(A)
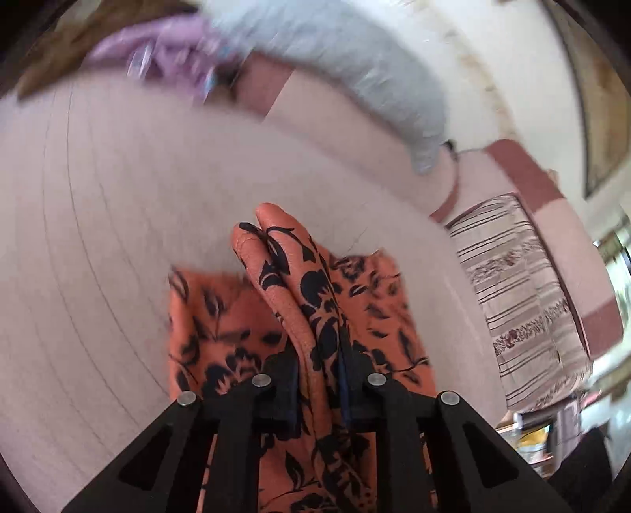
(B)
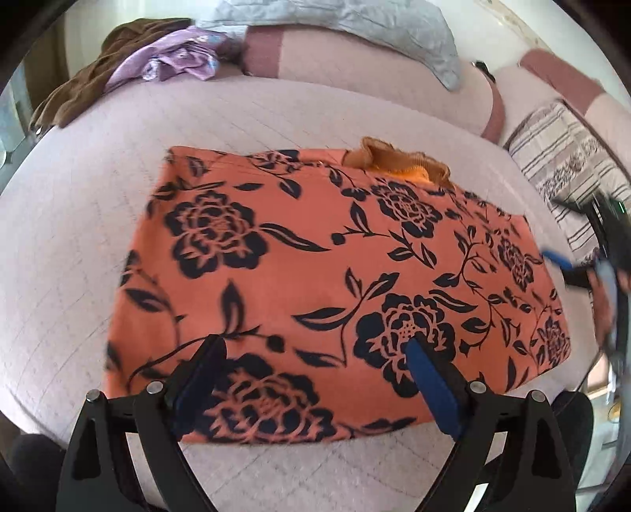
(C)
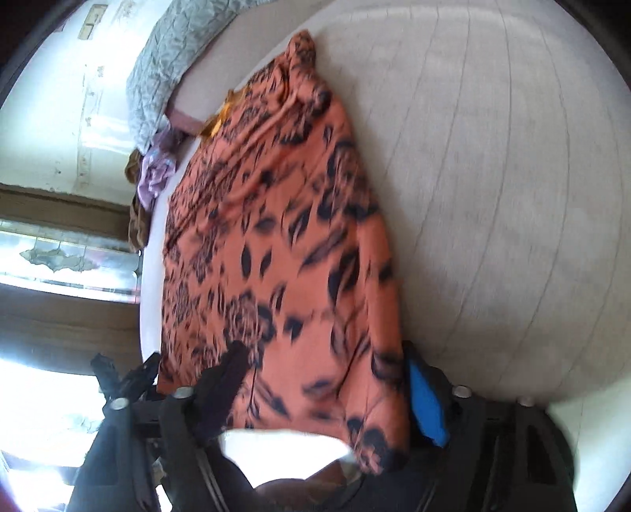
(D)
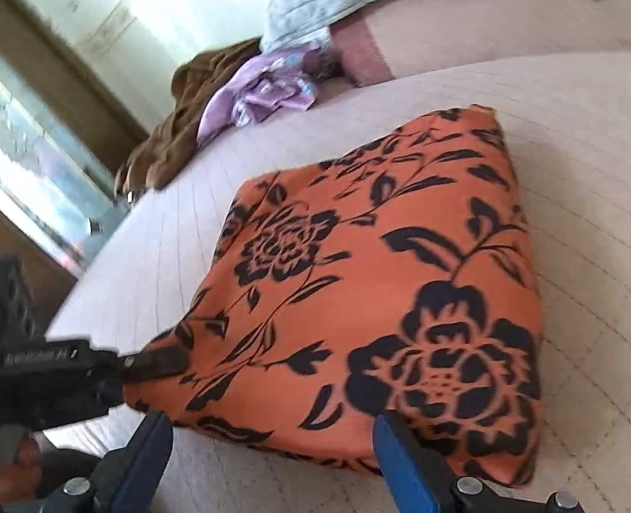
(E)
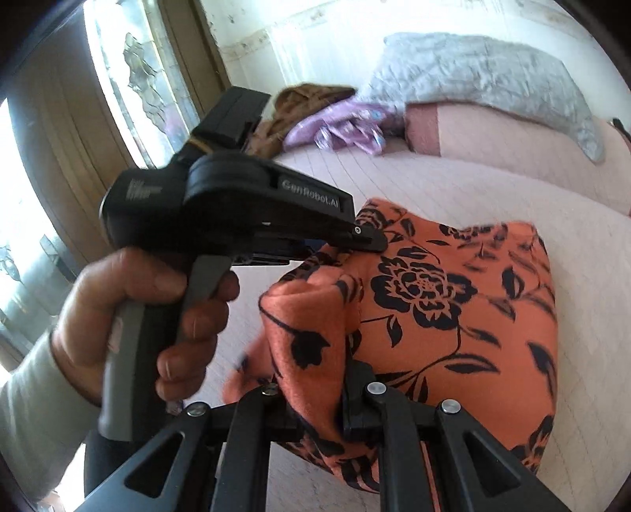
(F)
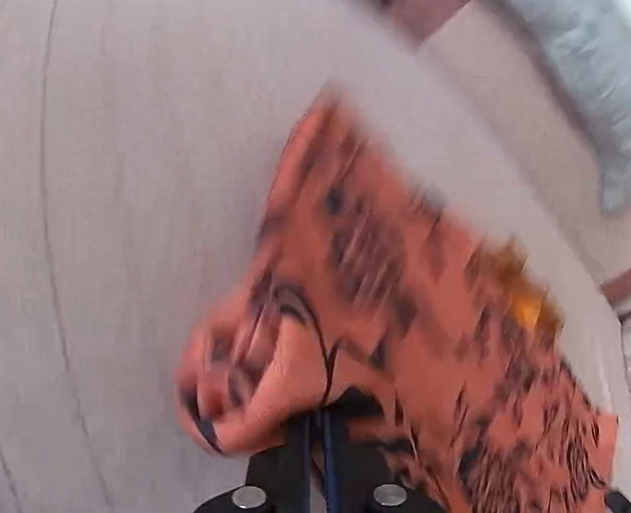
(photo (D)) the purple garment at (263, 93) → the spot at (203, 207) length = 11 inches
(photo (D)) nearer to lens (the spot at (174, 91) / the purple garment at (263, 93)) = The purple garment at (263, 93)
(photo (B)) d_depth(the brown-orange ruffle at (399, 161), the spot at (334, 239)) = 3 inches
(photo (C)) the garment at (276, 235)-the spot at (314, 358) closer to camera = The spot at (314, 358)
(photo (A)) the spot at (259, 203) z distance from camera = 12 inches
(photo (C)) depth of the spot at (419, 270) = 5 inches
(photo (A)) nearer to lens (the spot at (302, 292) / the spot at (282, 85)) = The spot at (302, 292)
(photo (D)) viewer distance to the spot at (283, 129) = 25 inches
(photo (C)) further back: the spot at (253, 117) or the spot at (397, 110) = The spot at (253, 117)
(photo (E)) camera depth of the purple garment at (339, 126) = 21 inches
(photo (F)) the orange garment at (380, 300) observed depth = 9 inches
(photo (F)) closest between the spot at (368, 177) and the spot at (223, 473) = The spot at (223, 473)
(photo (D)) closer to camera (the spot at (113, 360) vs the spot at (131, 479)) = The spot at (131, 479)
